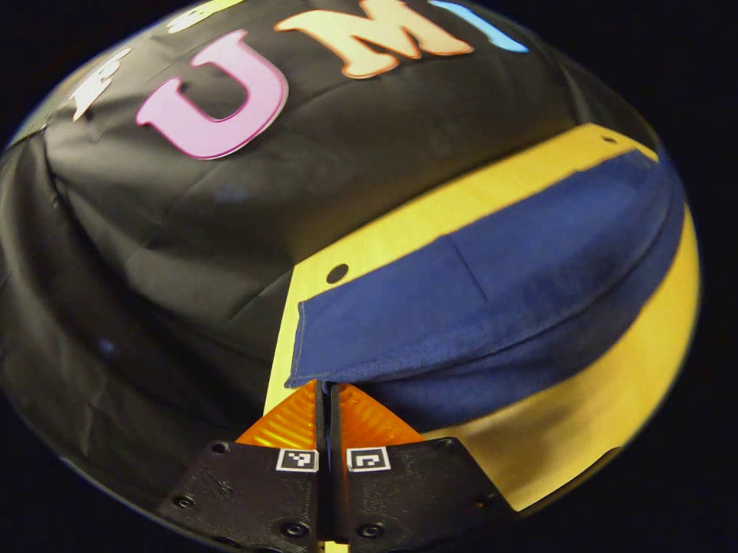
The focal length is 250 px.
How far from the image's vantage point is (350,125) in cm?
40.2

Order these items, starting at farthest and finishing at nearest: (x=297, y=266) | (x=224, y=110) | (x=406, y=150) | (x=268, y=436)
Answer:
(x=297, y=266) > (x=406, y=150) > (x=224, y=110) > (x=268, y=436)

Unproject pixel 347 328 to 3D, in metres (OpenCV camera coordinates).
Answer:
(-0.031, 0.089, 0.361)

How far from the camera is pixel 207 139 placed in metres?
0.338

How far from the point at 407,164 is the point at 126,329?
2.755 ft

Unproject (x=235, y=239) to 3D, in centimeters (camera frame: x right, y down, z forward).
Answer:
(-32.5, -10.8, 53.6)

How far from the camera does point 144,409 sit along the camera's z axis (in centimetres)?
26.7

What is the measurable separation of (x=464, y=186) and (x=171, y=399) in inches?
35.85

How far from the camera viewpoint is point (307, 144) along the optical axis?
0.414 m

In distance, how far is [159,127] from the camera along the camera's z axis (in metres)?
0.272

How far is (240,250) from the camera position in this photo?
56.3cm

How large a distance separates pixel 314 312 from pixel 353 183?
32.2 cm

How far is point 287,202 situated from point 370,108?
298 millimetres

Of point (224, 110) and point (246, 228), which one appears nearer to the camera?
point (224, 110)

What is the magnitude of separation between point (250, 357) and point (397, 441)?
32.92 inches

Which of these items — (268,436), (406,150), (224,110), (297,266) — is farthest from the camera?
(297,266)

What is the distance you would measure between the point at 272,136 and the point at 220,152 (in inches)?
4.49

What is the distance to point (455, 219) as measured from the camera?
44.6 cm

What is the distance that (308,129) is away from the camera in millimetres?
391

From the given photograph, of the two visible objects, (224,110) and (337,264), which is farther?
(337,264)

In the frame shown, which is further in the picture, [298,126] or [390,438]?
[298,126]

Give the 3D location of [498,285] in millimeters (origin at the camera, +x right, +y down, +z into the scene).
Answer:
(162, 11, 277)

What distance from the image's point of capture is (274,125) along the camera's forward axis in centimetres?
36.7
